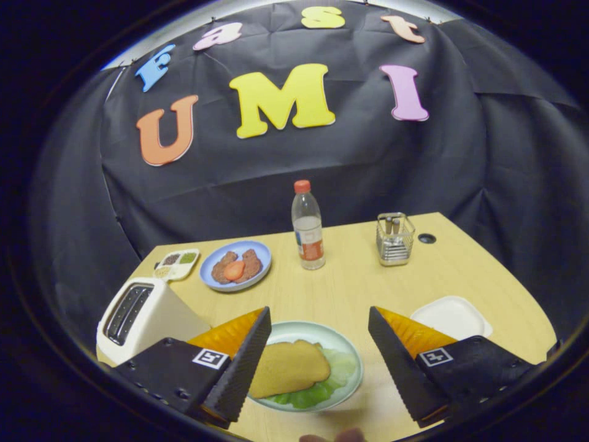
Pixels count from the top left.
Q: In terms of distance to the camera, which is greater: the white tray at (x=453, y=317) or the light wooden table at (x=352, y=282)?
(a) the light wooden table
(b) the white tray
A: a
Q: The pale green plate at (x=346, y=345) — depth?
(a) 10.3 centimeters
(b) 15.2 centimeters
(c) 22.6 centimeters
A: c
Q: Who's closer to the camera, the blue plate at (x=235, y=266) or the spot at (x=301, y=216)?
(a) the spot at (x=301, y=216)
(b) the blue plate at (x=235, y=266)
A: a
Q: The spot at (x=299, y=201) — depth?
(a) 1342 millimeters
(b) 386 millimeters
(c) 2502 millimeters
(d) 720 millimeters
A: b
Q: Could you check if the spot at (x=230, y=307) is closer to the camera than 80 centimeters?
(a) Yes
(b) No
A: a
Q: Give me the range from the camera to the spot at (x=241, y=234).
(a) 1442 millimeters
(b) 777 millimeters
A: b
